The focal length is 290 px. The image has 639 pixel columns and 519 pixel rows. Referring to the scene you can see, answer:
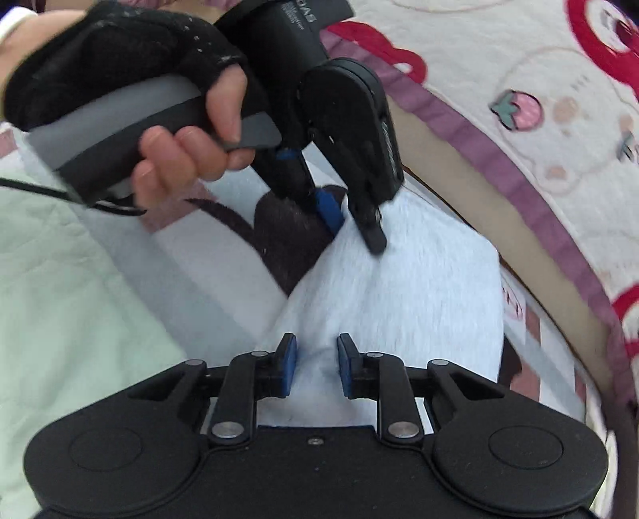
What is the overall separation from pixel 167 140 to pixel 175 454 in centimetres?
11.0

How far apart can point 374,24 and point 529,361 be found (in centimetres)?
51.1

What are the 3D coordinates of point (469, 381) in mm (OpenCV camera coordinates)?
(46, 32, 79)

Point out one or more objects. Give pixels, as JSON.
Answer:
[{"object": "mint green sheet", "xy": [72, 288]}]

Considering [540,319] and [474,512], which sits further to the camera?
[540,319]

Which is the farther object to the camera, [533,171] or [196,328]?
[533,171]

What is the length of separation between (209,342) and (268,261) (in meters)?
0.072

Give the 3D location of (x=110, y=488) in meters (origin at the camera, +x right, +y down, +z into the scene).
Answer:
(-0.036, 0.037, 0.033)

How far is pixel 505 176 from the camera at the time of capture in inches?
14.05

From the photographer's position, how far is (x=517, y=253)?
1.434ft

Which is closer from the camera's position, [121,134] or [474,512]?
[474,512]

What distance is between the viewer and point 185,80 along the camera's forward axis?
0.326 feet

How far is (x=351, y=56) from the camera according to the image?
1.210 ft

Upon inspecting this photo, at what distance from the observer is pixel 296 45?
0.350 feet

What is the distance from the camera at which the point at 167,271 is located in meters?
0.170

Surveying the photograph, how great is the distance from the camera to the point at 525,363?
294mm

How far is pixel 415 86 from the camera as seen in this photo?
1.153 feet

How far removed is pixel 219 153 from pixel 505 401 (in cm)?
14.1
